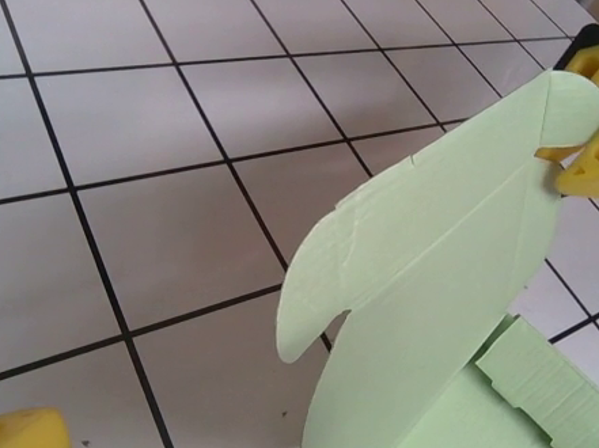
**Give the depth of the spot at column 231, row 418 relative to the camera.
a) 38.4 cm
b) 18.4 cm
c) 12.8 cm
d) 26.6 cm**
d) 26.6 cm

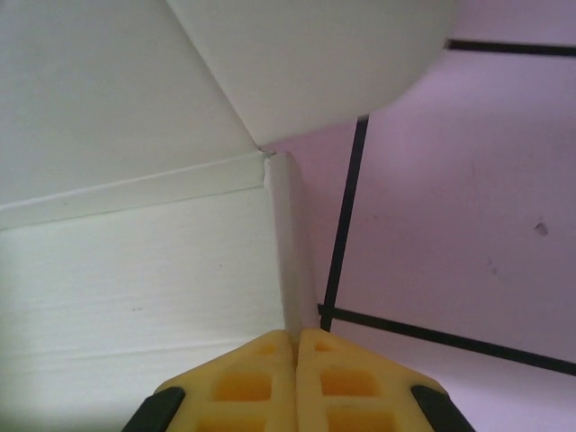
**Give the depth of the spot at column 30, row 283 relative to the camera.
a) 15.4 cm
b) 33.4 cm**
a) 15.4 cm

